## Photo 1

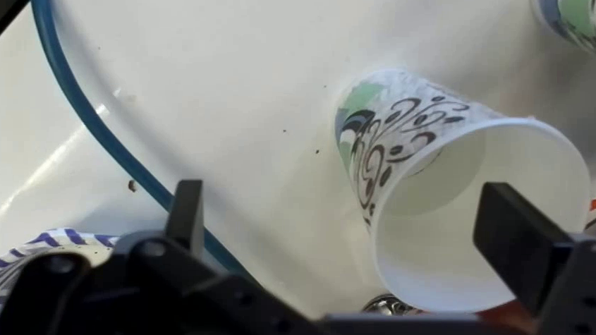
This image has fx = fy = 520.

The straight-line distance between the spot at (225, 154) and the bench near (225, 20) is 78 millimeters.
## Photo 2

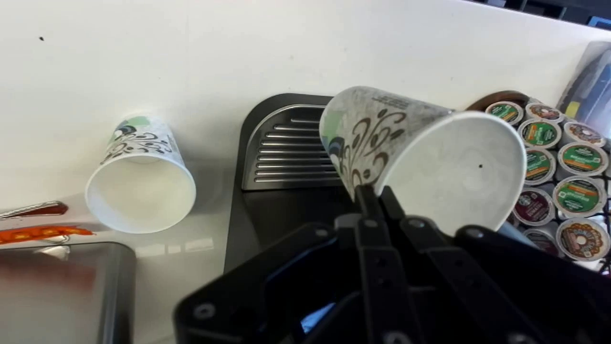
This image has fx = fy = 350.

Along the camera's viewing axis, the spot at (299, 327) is 112 millimeters out.
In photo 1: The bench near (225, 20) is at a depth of 263 millimeters.
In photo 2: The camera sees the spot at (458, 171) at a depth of 216 millimeters.
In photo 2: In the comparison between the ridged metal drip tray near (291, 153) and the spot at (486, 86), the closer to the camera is the ridged metal drip tray near (291, 153).
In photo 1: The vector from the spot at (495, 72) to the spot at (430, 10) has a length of 58 millimeters.
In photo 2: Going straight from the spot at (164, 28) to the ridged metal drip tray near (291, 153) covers 193 millimeters.
